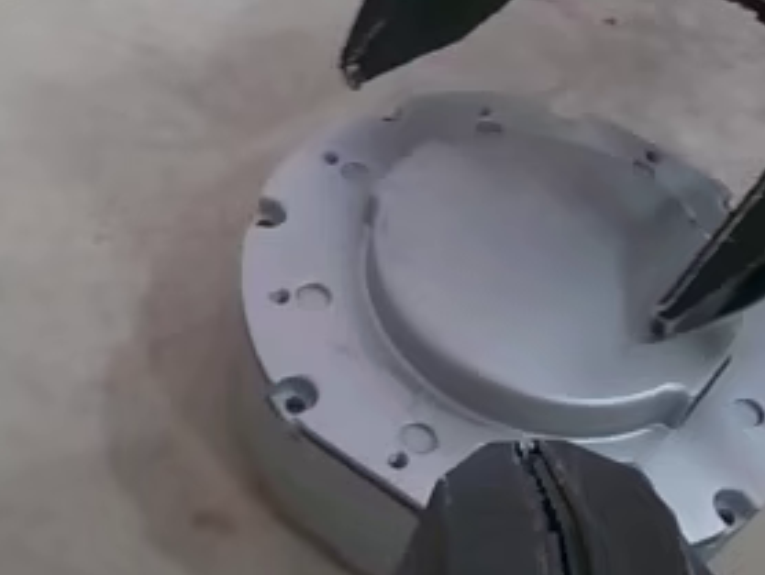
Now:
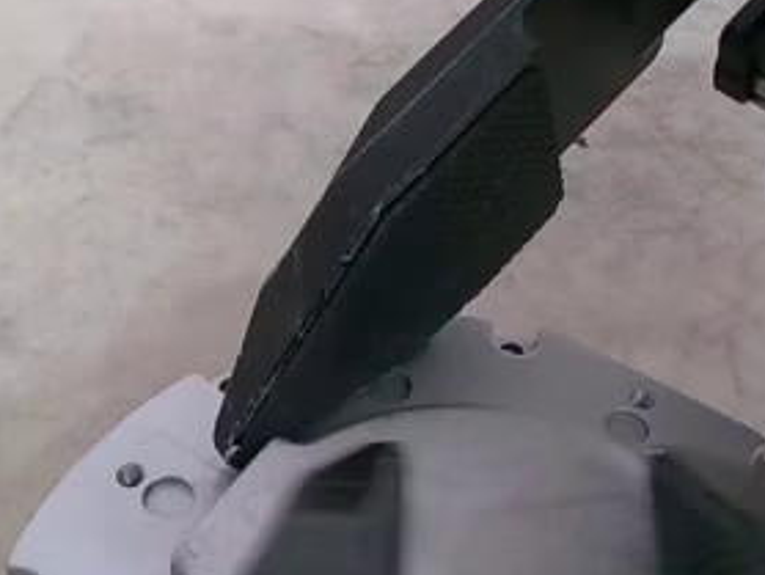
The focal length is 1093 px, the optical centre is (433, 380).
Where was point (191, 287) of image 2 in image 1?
[325, 79]
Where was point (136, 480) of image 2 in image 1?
[334, 160]
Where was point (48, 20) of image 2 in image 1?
out of view
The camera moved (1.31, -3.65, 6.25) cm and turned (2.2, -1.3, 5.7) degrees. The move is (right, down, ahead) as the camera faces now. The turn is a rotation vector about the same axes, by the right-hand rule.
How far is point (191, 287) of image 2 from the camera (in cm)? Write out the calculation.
Match in image 1: (325, 79)
Lens distortion: small
With the camera's turn undone = (325, 79) rotated by (-2.2, 1.3, -5.7) degrees = (324, 135)
Shift in y = 135 - 287 = -152 px
Pixels from centre = 135 - 380 = -245 px
Depth = (focal length * move down - pixels from centre * move ahead) / shift = (1093 * (-3.65) - (-245) * 6.25) / (-152) = (-3989.45 - (-1531.25)) / (-152) = -2458.2 / (-152) = 16.2 cm
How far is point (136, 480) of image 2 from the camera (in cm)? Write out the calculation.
Match in image 1: (334, 160)
Lens distortion: small
With the camera's turn undone = (334, 160) rotated by (-2.2, 1.3, -5.7) degrees = (340, 213)
Shift in y = 213 - 480 = -267 px
Pixels from centre = 213 - 380 = -167 px
Depth = (focal length * move down - pixels from centre * move ahead) / shift = (1093 * (-3.65) - (-167) * 6.25) / (-267) = (-3989.45 - (-1043.75)) / (-267) = -2945.7 / (-267) = 11.0 cm
